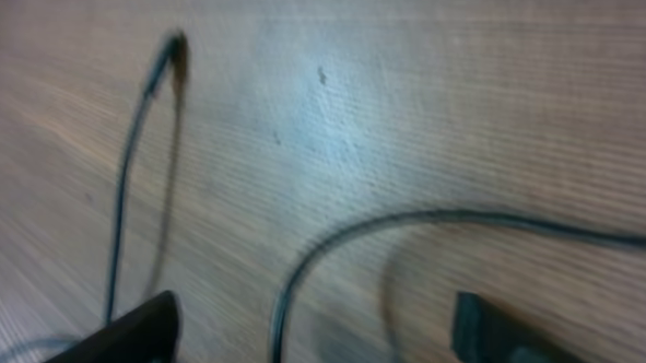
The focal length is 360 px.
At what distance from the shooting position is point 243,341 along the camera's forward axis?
13.9cm

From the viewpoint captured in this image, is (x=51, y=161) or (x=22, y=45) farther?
(x=22, y=45)

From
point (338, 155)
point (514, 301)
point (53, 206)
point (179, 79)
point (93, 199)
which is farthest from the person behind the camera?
point (53, 206)

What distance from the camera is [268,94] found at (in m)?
0.150

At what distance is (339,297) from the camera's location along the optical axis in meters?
0.121

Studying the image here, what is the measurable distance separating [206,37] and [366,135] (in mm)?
105

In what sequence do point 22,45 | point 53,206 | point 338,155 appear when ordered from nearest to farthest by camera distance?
point 338,155
point 53,206
point 22,45

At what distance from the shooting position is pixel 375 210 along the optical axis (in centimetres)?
11.9

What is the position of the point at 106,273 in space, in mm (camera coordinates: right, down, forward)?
(-117, 50, 190)

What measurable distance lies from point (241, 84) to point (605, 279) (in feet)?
0.476

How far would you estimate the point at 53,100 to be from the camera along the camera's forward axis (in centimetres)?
25.2

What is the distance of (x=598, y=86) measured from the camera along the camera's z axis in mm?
92

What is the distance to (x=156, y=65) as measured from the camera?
0.189 metres

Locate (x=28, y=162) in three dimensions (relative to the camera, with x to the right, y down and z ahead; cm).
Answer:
(-21.6, -1.4, 25.7)

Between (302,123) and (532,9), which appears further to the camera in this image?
(302,123)

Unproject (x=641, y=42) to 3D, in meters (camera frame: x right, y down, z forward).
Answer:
(0.081, -0.035, 0.089)

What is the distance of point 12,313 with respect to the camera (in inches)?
9.38

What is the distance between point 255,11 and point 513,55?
0.112 m

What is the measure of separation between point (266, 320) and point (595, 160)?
0.386 feet

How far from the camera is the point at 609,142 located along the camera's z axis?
0.295 feet

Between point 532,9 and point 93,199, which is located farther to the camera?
point 93,199

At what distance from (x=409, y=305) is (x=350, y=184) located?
1.73 inches

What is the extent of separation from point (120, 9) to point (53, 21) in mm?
96
